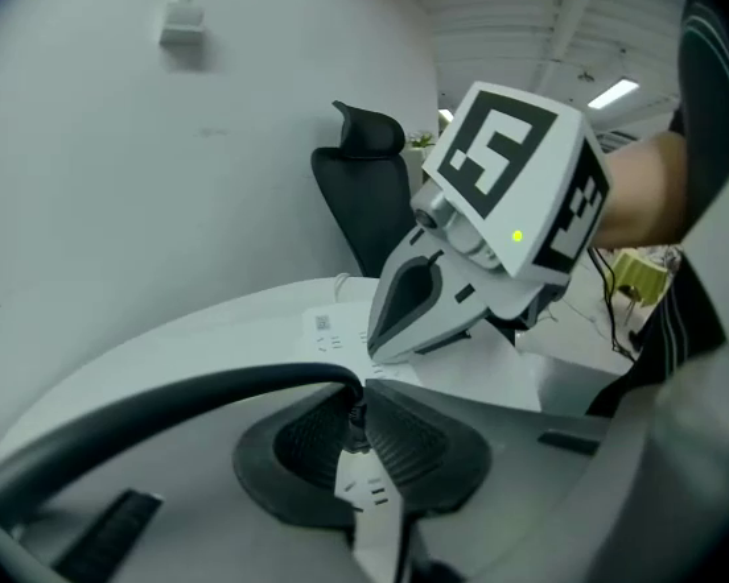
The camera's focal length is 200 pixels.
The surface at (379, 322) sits 16.6 centimetres from the camera.
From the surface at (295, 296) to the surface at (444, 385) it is 26.5 centimetres.
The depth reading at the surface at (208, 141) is 29.3 centimetres.
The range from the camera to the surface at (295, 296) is 33.4 centimetres.
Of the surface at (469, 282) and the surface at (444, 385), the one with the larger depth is the surface at (444, 385).
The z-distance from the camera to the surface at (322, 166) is 44.5 centimetres.
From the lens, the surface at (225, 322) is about 28.1 centimetres away.
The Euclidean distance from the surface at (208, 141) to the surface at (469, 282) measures 54.0 centimetres.
